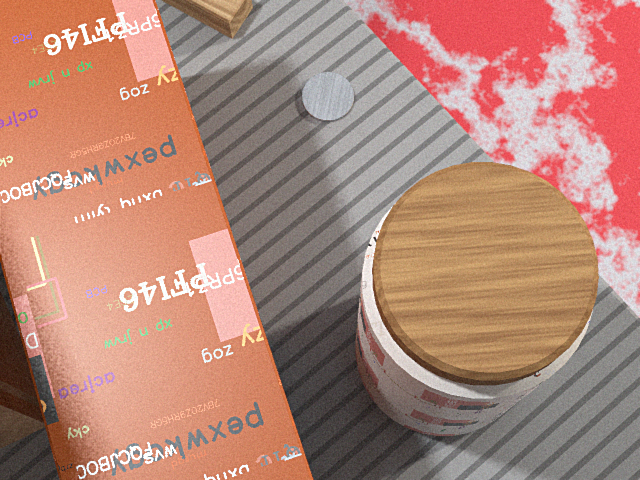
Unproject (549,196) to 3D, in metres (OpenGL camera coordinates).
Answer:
(0.067, 0.013, -0.331)

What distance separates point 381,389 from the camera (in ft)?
1.349

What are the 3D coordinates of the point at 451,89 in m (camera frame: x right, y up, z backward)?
(0.134, 0.154, -1.156)

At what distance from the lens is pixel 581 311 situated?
0.322 meters

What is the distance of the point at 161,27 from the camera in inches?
13.11

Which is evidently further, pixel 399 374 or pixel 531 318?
pixel 399 374

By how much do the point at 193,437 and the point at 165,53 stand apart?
0.112 metres

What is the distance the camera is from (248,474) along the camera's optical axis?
299mm

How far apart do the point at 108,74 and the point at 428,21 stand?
2.896ft

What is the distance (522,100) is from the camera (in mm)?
1152

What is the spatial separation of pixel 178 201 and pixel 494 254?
92 millimetres

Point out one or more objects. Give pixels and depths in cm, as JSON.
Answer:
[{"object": "jar", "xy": [472, 296], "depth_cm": 32.4}]

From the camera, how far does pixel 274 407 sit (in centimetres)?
30.4

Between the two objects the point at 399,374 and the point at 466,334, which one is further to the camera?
the point at 399,374

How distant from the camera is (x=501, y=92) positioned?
1.154 m

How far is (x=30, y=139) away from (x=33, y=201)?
1.9 centimetres

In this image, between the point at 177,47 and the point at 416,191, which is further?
the point at 177,47

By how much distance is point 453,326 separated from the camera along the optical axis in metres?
0.322
